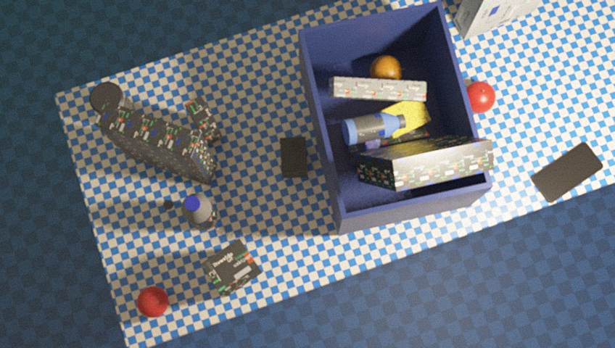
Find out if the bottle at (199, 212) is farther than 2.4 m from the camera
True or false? False
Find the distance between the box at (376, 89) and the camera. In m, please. 1.52 m
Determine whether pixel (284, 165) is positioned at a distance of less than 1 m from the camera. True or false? False
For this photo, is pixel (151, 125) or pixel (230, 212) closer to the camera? Pixel (151, 125)
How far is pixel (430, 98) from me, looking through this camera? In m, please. 1.70 m
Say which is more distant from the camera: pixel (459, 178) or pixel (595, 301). Pixel (595, 301)
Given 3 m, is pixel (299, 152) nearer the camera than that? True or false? True
